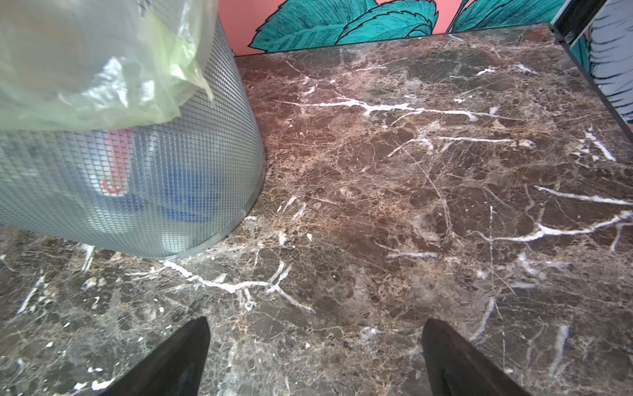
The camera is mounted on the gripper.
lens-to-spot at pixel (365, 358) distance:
7.6 inches
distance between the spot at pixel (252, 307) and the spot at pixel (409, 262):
6.3 inches
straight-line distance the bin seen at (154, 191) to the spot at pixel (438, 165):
11.3 inches
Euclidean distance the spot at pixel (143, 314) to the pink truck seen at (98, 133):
not visible
